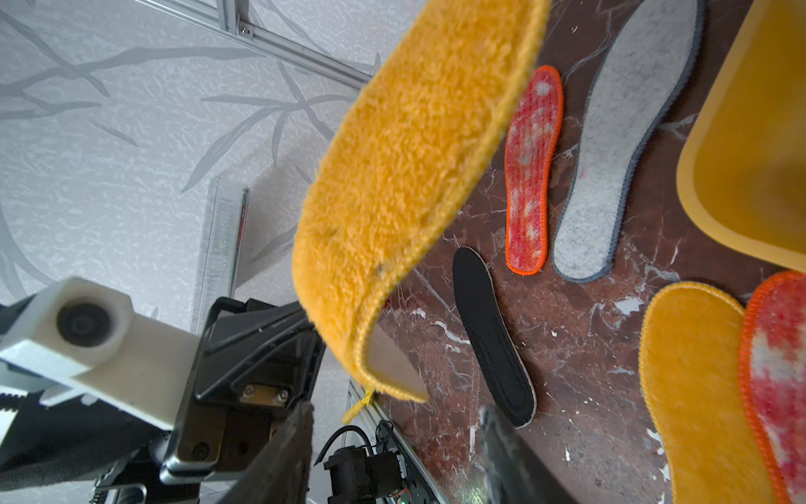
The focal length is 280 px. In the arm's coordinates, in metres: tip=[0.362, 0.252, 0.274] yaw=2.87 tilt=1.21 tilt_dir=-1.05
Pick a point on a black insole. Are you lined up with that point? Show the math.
Black insole: pixel (508, 380)
Spot straight below the gripper: (700, 374)
Offset right in the picture ≈ -0.177 m
Offset up in the picture ≈ -0.028 m
Picture right, in the arm's axes = (cos(yaw), sin(yaw)) = (cos(2.87), sin(2.87)) = (-0.963, 0.268)
Picture up, in the arm's axes = (-sin(yaw), cos(yaw)) = (-0.268, -0.963)
Move = offset right × picture right + offset up × picture up = -0.177 × (-0.963, 0.268) + (-0.028) × (-0.268, -0.963) = (0.178, -0.020) m
New position = tip + move = (0.362, 0.252) + (0.178, -0.020) = (0.540, 0.232) m
Distance to move = √(0.178² + (-0.020)²) = 0.179 m
Lined up (within 0.02 m)? 0.179 ≥ 0.02, so no
